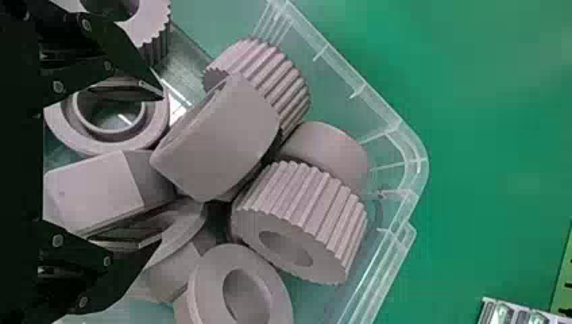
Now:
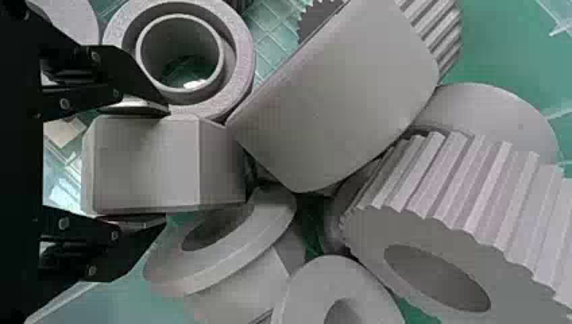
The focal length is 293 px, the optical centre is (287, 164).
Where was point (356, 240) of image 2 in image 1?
[243, 230]
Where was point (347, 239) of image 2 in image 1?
[237, 229]
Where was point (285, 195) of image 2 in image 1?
[199, 206]
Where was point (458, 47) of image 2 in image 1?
[305, 100]
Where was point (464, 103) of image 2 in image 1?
[310, 137]
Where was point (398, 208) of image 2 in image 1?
[256, 209]
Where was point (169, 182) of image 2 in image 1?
[110, 204]
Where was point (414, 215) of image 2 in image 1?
[263, 213]
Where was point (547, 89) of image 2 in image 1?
[358, 127]
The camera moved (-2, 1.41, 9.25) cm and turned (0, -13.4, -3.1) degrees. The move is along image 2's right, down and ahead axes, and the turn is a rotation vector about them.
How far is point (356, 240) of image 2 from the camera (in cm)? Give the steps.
In image 1: (243, 230)
Lens distortion: small
Corrected for the turn = (243, 230) rotated by (0, 13.4, 3.1) degrees = (308, 229)
Parallax in x = 308 - 356 = -48 px
Pixels from centre = 308 - 287 = 21 px
Depth = (focal length * move right - pixels from centre * move ahead) / parallax = (293 * (-2) - 21 * 9.25) / (-48) = (-586 - 194.25) / (-48) = -780.25 / (-48) = 16.3 cm
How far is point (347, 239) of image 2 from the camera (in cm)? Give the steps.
In image 1: (237, 229)
Lens distortion: small
Corrected for the turn = (237, 229) rotated by (0, 13.4, 3.1) degrees = (303, 227)
Parallax in x = 303 - 347 = -44 px
Pixels from centre = 303 - 287 = 16 px
Depth = (focal length * move right - pixels from centre * move ahead) / parallax = (293 * (-2) - 16 * 9.25) / (-44) = (-586 - 148) / (-44) = -734 / (-44) = 16.7 cm
